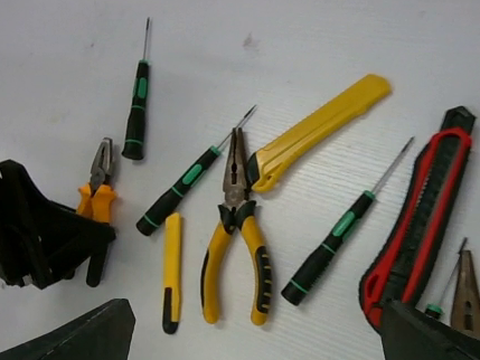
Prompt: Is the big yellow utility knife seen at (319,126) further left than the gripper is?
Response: no

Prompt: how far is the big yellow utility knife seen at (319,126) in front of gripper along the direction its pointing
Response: 20.6 cm

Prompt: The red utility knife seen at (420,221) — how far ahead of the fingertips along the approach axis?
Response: 12.0 cm

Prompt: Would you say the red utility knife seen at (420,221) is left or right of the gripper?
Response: right

